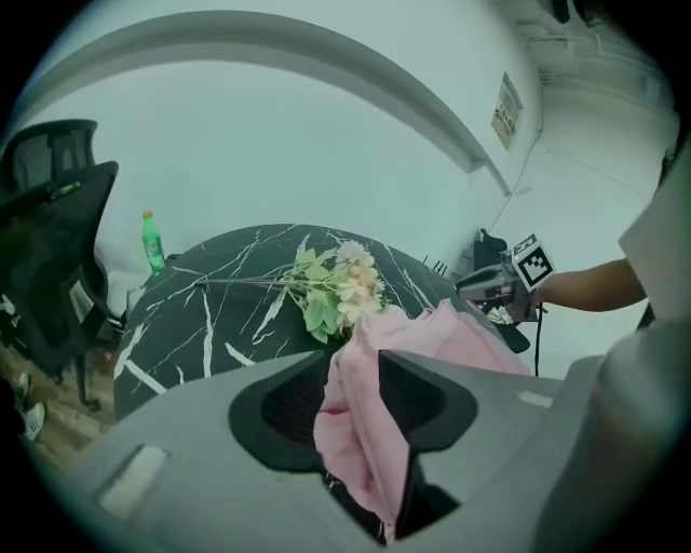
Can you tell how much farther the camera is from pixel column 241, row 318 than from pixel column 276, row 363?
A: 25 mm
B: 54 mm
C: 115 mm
C
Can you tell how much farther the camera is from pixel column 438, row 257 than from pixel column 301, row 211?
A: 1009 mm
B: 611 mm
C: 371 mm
B
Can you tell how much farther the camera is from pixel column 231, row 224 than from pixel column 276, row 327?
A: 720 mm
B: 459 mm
B
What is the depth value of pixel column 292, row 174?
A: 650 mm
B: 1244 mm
A
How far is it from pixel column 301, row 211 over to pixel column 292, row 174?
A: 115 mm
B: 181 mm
B
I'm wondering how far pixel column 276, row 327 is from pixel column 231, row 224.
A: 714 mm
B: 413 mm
A
